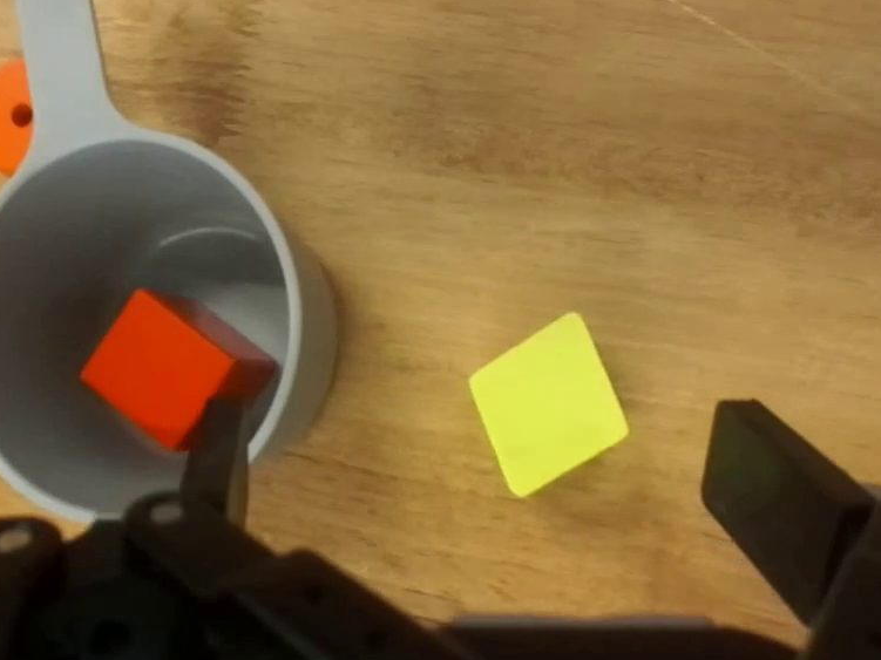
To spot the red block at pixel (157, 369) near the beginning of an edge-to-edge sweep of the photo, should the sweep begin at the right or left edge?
left
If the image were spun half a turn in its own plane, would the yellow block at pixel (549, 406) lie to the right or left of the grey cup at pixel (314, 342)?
left
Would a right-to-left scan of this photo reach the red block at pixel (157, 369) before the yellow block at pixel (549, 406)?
no
